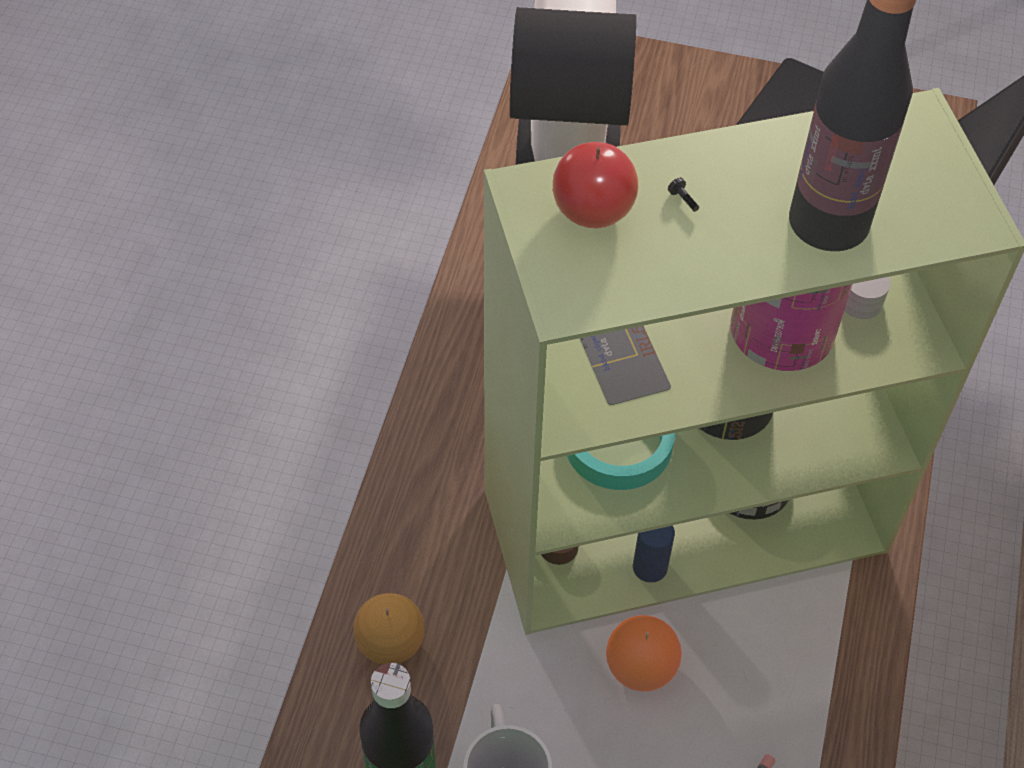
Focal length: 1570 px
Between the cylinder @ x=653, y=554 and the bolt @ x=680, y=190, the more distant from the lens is the cylinder.
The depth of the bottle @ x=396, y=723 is 1.2 meters.
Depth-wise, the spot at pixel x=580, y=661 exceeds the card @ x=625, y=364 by 0.2 meters.
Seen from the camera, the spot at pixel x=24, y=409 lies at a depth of 2.4 meters.
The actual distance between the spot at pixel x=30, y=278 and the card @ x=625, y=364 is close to 1.5 meters.
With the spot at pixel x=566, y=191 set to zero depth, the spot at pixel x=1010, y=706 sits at 1.0 meters.
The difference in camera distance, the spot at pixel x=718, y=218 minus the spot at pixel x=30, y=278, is -1.4 meters.
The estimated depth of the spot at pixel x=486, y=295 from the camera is 1.3 meters.
